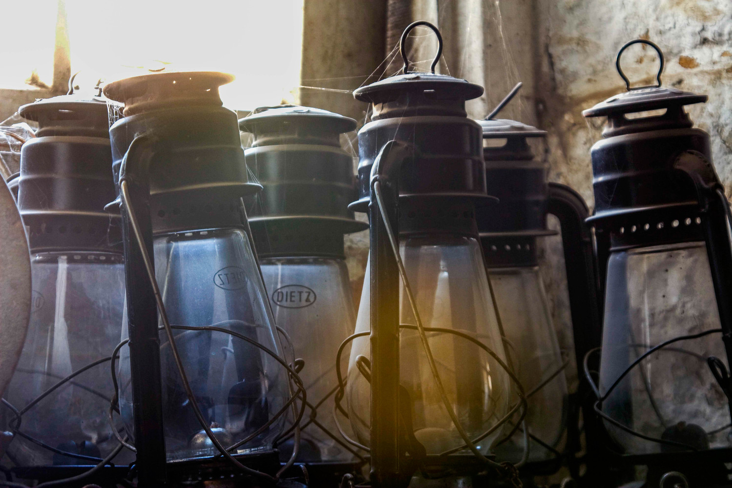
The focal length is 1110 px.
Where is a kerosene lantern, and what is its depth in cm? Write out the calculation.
Pixel: (526, 282)
Endpoints: (518, 86), (550, 473)
Size in pixels = sqrt((550 - 518)^2 + (473 - 86)^2) = 388 px
Actual size ≈ 33.2 cm
Depth = focal length * actual size / size in pixels = 1110 * 33.2 / 388 = 95.0 cm
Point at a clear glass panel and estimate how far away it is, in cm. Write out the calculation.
Pixel: (212, 354)
Endpoints: (206, 231), (214, 453)
Size in pixels = sqrt((214 - 206)^2 + (453 - 231)^2) = 222 px
Actual size ≈ 15.8 cm
Depth = focal length * actual size / size in pixels = 1110 * 15.8 / 222 = 79.0 cm
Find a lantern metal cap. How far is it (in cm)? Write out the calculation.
Pixel: (168, 90)
Endpoints: (105, 94), (233, 80)
Size in pixels = sqrt((233 - 105)^2 + (94 - 80)^2) = 129 px
Actual size ≈ 9.2 cm
Depth = focal length * actual size / size in pixels = 1110 * 9.2 / 129 = 79.2 cm
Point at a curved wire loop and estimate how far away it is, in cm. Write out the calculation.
Pixel: (405, 39)
Endpoints: (405, 74), (429, 22)
Size in pixels = sqrt((429 - 405)^2 + (74 - 22)^2) = 57 px
Actual size ≈ 4.4 cm
Depth = focal length * actual size / size in pixels = 1110 * 4.4 / 57 = 85.7 cm
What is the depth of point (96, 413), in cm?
86.4
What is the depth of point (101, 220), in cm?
88.0
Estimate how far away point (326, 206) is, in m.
0.915
